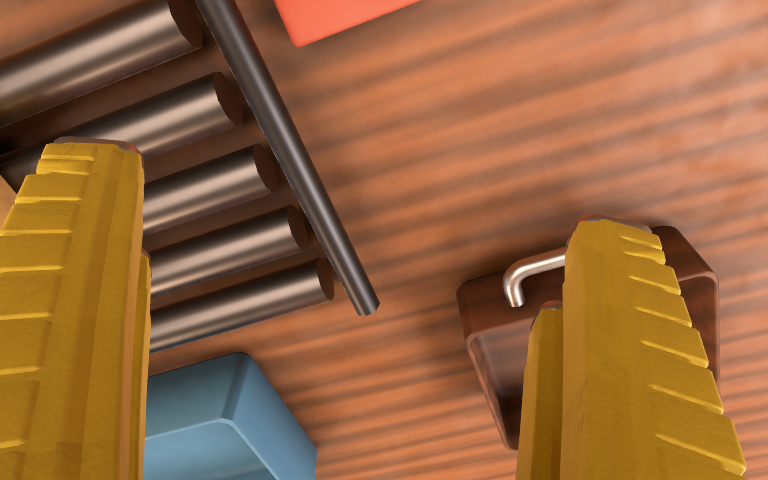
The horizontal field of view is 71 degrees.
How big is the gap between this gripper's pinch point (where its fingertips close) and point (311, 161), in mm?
135

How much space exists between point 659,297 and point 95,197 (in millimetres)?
115

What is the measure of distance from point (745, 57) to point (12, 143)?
0.385 metres

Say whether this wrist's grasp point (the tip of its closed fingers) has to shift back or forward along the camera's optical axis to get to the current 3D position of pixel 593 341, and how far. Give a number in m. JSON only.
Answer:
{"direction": "back", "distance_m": 0.049}

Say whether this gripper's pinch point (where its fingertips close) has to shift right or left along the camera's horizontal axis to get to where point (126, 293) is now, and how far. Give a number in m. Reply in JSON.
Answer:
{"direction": "left", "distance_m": 0.035}

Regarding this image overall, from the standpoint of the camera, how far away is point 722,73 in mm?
276

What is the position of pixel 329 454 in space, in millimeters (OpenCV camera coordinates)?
(-46, 179, 451)

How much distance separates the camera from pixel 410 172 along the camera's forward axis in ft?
1.000

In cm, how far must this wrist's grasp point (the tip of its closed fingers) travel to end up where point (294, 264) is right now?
20.0

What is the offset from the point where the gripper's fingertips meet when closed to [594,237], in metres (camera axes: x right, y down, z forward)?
(0.058, -0.004, -0.015)

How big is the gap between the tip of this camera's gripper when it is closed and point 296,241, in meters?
0.157

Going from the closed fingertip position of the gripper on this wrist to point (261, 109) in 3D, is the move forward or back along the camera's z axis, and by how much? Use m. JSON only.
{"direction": "forward", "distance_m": 0.101}

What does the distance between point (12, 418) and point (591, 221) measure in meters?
0.126

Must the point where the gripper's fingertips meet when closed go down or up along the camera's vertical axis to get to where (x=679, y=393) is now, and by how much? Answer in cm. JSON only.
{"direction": "down", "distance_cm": 2.2}

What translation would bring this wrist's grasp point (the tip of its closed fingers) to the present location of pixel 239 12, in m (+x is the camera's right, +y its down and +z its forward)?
(-0.055, -0.101, 0.084)

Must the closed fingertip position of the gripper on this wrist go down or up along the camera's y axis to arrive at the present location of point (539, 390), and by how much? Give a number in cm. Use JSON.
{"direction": "down", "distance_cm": 3.2}

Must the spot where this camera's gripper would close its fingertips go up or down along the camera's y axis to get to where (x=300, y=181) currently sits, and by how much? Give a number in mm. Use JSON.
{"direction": "up", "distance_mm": 32}

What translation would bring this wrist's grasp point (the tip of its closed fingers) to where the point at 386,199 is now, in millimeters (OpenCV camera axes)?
(9, -27, 168)

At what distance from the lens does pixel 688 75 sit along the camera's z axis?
0.905 ft

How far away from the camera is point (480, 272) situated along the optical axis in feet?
1.133
